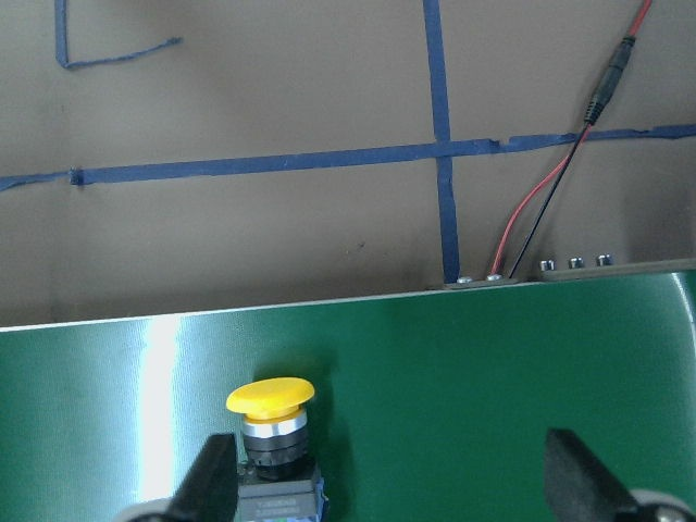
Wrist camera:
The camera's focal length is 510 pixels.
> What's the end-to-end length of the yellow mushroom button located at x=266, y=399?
0.040 m
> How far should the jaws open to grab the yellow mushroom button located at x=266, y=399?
0.019 m
